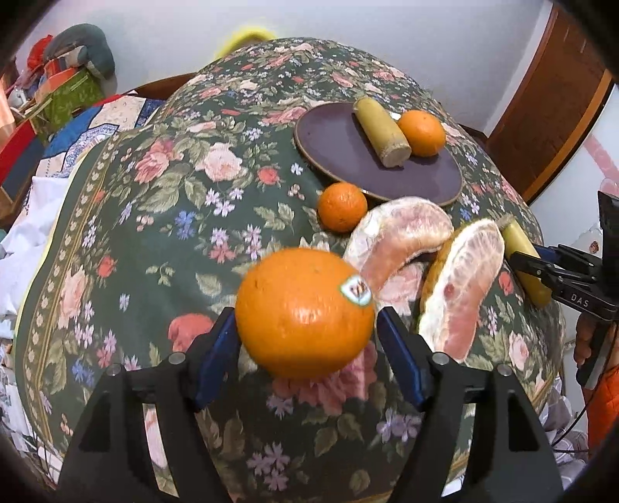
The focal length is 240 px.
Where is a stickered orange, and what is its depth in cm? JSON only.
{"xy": [306, 313], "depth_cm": 8.4}
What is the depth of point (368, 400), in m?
0.110
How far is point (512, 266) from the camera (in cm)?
18.2
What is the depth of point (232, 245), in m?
0.152
